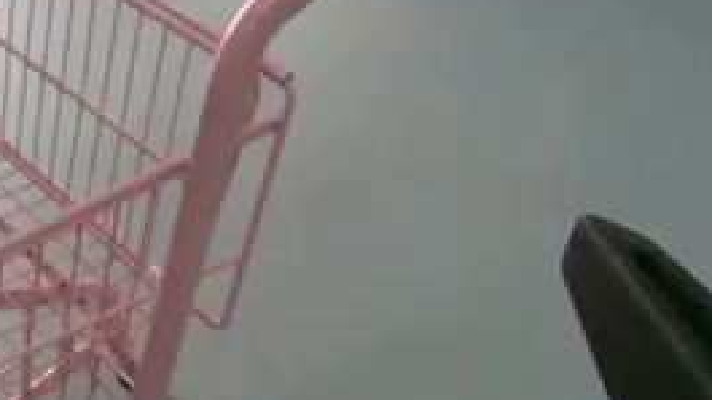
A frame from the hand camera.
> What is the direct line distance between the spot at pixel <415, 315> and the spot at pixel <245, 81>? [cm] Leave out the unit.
103.8
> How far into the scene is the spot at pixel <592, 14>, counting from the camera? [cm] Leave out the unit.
232.9
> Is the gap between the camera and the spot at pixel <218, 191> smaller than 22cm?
No
